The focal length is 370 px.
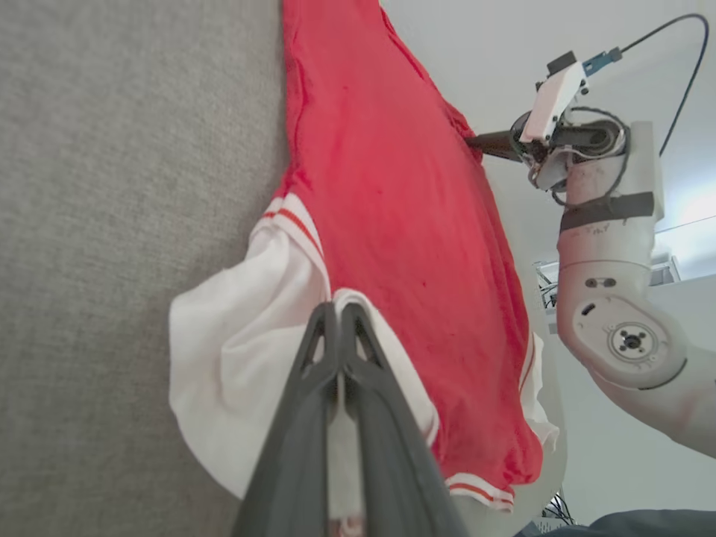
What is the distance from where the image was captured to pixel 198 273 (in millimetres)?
121

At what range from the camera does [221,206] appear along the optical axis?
0.132 m

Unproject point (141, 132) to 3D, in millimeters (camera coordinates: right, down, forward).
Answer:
(-70, -44, 114)

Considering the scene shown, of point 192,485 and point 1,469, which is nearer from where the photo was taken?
point 1,469

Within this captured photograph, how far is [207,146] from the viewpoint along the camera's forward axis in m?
0.131

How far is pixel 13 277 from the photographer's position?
0.279 feet

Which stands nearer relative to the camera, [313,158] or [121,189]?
[121,189]

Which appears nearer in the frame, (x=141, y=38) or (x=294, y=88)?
(x=141, y=38)

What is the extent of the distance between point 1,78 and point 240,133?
0.073 m

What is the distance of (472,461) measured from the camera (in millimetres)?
242

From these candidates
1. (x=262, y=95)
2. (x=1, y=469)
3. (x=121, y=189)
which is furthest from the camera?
(x=262, y=95)

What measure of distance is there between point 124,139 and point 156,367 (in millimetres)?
71

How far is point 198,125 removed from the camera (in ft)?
0.425

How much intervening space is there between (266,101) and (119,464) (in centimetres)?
14.3

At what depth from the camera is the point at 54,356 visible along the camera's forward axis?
9.0 cm

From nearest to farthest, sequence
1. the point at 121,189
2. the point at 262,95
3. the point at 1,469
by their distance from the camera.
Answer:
the point at 1,469 → the point at 121,189 → the point at 262,95

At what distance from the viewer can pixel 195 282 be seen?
120 millimetres

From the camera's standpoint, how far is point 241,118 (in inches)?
5.71

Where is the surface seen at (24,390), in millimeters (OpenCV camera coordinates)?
(-82, 30, 85)

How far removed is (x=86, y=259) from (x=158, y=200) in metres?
0.028

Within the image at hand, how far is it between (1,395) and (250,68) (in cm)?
14.3

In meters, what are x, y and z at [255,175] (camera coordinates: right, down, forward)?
(-0.041, -0.037, 0.145)

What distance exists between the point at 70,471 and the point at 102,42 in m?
0.127
